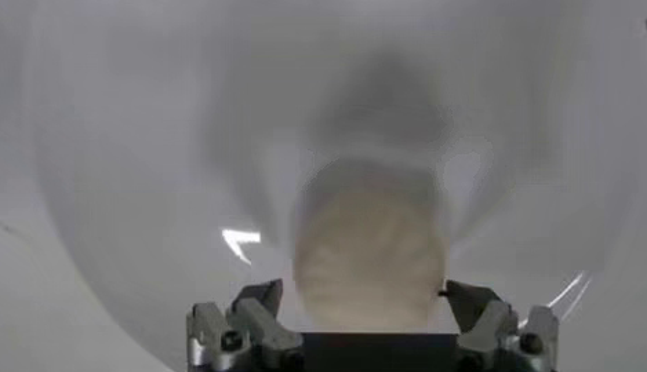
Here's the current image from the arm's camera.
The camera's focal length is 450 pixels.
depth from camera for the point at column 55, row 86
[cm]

22.9 centimetres

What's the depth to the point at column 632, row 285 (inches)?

10.3 inches

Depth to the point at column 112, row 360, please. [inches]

10.5 inches

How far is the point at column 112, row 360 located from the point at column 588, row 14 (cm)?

32.7 centimetres

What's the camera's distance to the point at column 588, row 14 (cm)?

22.9 centimetres

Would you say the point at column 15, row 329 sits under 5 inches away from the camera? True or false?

false

